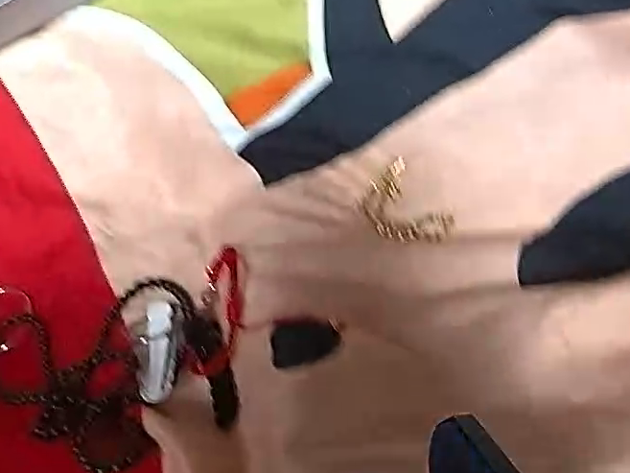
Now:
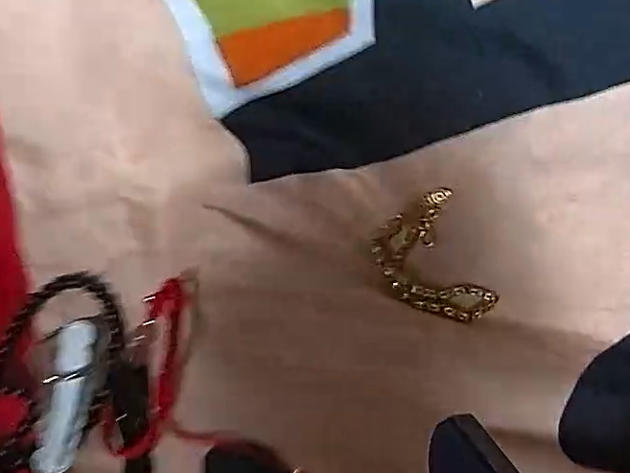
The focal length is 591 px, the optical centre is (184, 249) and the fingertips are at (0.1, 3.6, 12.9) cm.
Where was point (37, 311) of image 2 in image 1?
[123, 309]
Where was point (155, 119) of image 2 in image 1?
[190, 163]
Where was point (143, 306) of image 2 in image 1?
[206, 279]
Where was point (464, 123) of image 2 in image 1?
[402, 113]
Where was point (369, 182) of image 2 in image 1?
[345, 167]
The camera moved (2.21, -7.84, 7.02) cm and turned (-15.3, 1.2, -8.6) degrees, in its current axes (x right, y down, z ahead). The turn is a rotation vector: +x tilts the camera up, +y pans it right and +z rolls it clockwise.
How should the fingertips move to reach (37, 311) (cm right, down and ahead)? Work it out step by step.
Match in image 1: (123, 309)
Lens distortion: small
With the camera's turn undone = (123, 309) rotated by (15.3, -1.2, 8.6) degrees = (113, 140)
Disparity in y = 140 - 311 = -171 px
Pixels from centre = 140 - 249 = -109 px
Depth = (focal length * move down - pixels from centre * move ahead) / disparity = (591 * (-7.84) - (-109) * 7.02) / (-171) = (-4633.44 - (-765.18)) / (-171) = -3868.26 / (-171) = 22.6 cm
Right of the camera = (x - centre x) * depth / focal length = (37 - 184) * 22.6 / 591 = -5.6 cm
Down from the camera = (y - centre y) * depth / focal length = (311 - 249) * 22.6 / 591 = 2.4 cm
From the fingertips = (right, down, depth) - fingertips = (-5.6, 2.4, 22.6) - (0.1, 3.6, 12.9) = (-5.7, -1.2, 9.7) cm
Between the fingers? no
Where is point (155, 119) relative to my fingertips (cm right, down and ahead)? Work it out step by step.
Match in image 1: (190, 163)
Lens distortion: small
With the camera's turn undone = (190, 163) rotated by (15.3, -1.2, 8.6) degrees = (204, -7)
Disparity in y = -7 - 119 = -126 px
Pixels from centre = -7 - 249 = -256 px
Depth = (focal length * move down - pixels from centre * move ahead) / disparity = (591 * (-7.84) - (-256) * 7.02) / (-126) = (-4633.44 - (-1797.12)) / (-126) = -2836.32 / (-126) = 22.5 cm
Right of the camera = (x - centre x) * depth / focal length = (155 - 184) * 22.5 / 591 = -1.1 cm
Down from the camera = (y - centre y) * depth / focal length = (119 - 249) * 22.5 / 591 = -4.9 cm
From the fingertips = (right, down, depth) - fingertips = (-1.1, -4.9, 22.5) - (0.1, 3.6, 12.9) = (-1.2, -8.5, 9.6) cm
Between the fingers? no
